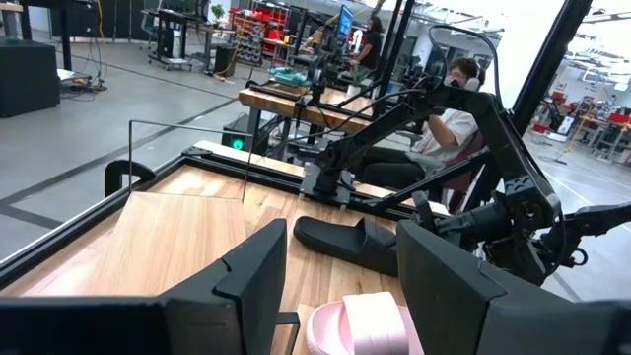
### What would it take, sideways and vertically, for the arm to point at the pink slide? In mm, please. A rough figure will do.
45mm to the right / 265mm down

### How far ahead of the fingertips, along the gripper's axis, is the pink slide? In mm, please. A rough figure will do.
around 230mm

